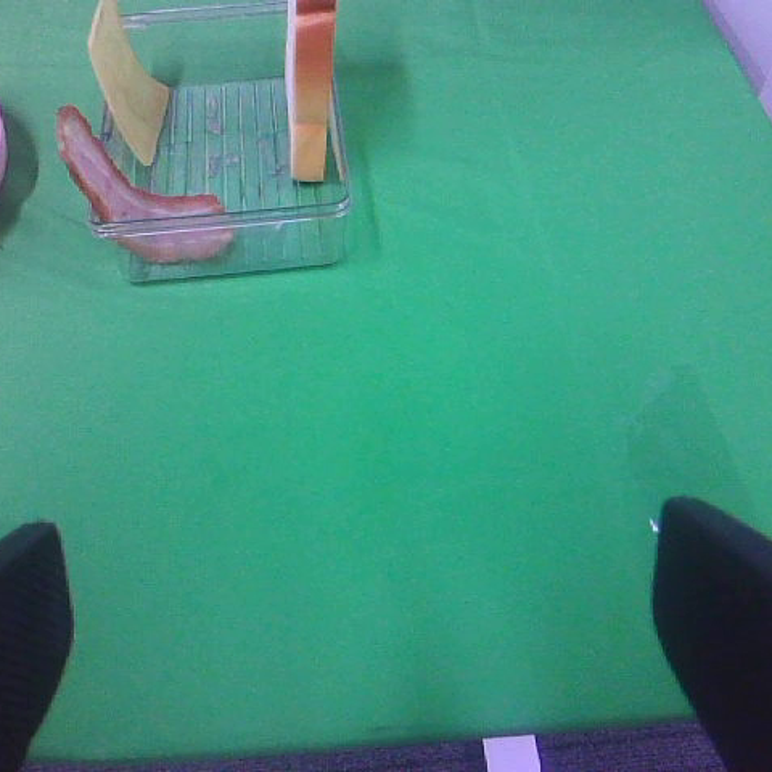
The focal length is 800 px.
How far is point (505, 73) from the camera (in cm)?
53.9
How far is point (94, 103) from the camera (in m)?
0.53
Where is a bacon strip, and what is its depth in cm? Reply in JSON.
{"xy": [114, 200], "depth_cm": 41.8}
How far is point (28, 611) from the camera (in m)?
0.10
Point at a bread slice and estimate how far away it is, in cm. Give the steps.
Pixel: (301, 73)
Endpoints: (287, 89), (331, 91)
Apparent size = √((331 − 287)² + (91 − 89)²) = 44 px
Real size ≈ 2.3 cm
Depth = focal length × real size / apparent size = 800 × 2.3 / 44 = 41.8 cm
